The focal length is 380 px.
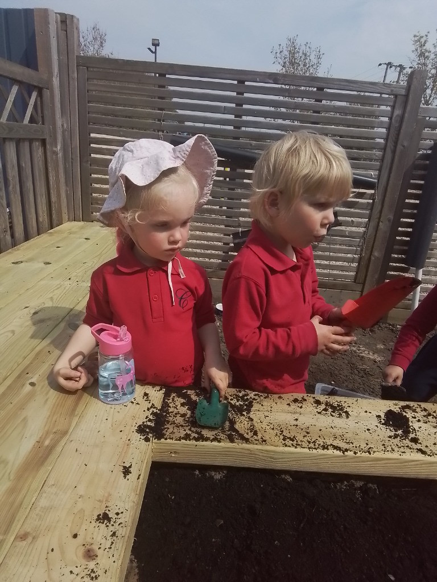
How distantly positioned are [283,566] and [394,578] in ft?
1.30

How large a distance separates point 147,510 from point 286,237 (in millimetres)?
1178

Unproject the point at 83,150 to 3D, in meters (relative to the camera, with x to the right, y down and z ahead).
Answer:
(-1.62, -1.68, 4.59)

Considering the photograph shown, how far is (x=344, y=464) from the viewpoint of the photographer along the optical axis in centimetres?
122

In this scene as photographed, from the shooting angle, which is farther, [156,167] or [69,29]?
[69,29]

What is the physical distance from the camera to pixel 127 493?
1024 mm

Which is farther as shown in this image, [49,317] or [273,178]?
[49,317]

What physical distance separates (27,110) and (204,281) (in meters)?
3.41

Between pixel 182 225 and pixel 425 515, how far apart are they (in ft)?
4.90

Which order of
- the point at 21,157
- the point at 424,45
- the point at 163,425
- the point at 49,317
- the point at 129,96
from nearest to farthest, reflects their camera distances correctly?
the point at 163,425
the point at 49,317
the point at 21,157
the point at 129,96
the point at 424,45

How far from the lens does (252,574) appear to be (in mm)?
1354

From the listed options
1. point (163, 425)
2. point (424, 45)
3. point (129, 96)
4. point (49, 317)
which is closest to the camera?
point (163, 425)

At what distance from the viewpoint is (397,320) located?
5070 mm

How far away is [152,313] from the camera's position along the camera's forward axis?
147cm

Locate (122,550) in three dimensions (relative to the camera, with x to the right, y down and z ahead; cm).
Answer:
(-22, 60, 88)

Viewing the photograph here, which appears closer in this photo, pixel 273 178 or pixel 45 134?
pixel 273 178

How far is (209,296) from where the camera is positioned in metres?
1.63

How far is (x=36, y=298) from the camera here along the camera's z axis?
2.39 metres

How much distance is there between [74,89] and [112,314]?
12.7 feet

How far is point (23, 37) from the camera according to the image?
4215 millimetres

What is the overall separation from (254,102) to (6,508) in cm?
443

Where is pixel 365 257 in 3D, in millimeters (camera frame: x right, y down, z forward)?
(1894, -436, 4938)

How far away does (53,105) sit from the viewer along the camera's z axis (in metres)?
4.21
